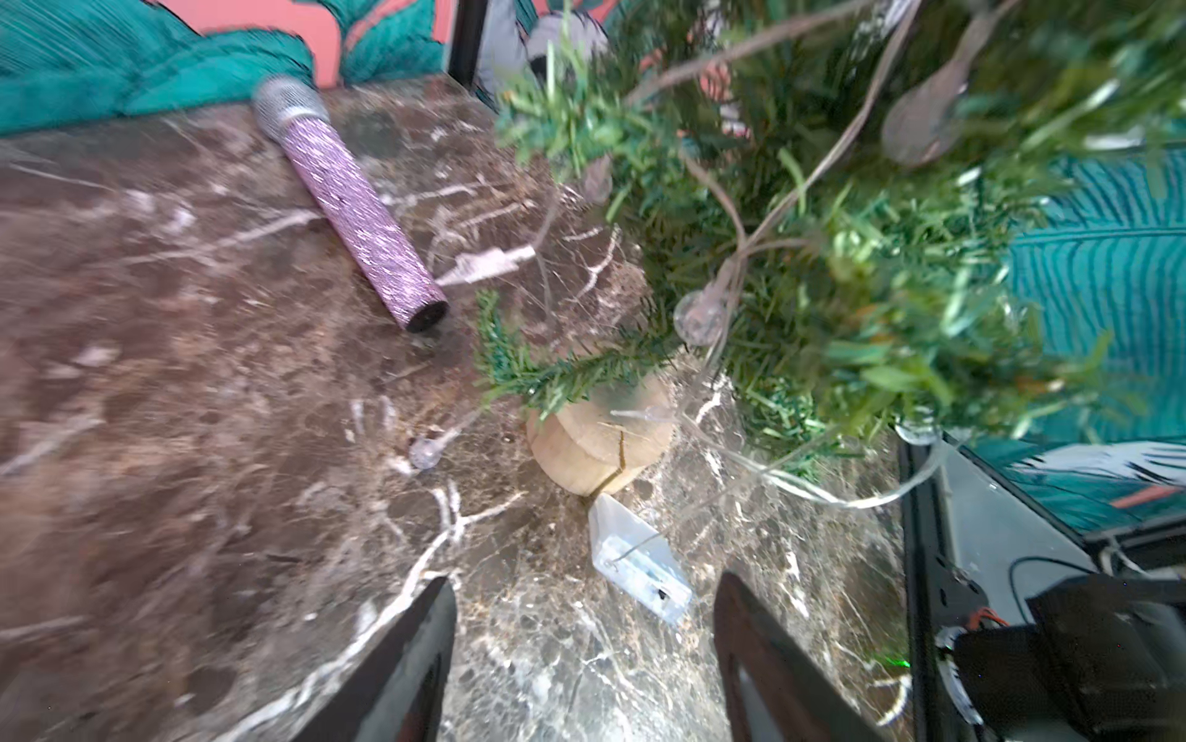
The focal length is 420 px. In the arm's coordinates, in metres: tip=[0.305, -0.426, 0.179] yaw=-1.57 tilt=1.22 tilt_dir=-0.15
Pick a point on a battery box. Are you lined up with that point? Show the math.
Battery box: pixel (638, 564)
Where the gripper would land if lowered straight down: (460, 679)
Offset right in the image: about 0.078 m
Offset up in the image: about 0.045 m
Image right, in the arm's axes = (cos(yaw), sin(yaw)) = (cos(-1.57), sin(-1.57)) = (0.001, -1.000)
Image up, in the arm's axes = (-sin(yaw), cos(yaw)) = (1.000, 0.001)
Move = offset right * image right + offset up * image up = 0.078 * (0.001, -1.000) + 0.045 * (1.000, 0.001) = (0.045, -0.078) m
Target = tip + move = (0.305, -0.426) + (0.045, -0.078) = (0.350, -0.504) m
Length of the move = sqrt(0.045^2 + (-0.078)^2) = 0.090 m
Lined up (within 0.02 m)? 0.090 >= 0.02, so no
